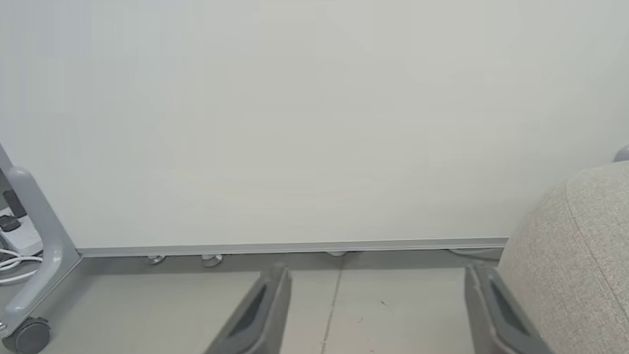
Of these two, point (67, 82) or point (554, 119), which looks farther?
point (67, 82)

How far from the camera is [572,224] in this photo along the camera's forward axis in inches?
11.71

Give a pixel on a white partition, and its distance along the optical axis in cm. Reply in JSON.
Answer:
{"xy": [337, 63], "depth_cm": 59.4}

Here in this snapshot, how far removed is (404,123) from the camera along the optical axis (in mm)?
618

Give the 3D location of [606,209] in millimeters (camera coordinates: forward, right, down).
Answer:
(288, 212, 22)

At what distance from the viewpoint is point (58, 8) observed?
2.020 ft

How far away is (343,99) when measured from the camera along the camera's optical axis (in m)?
0.615

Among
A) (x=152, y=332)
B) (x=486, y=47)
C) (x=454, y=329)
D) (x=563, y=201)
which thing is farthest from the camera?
(x=152, y=332)

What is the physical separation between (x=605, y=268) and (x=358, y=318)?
47.9cm

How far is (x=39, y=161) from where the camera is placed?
74.3 centimetres

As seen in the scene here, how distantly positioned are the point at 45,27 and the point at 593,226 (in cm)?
68.3

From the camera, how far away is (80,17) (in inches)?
24.31

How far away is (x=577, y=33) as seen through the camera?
0.527 meters

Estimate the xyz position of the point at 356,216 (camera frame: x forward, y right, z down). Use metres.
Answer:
(0.707, 0.068, 0.065)

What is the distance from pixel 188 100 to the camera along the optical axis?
25.61 inches

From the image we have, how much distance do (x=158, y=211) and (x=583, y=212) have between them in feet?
2.134

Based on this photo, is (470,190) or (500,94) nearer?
(500,94)

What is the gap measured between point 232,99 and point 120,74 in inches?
6.00
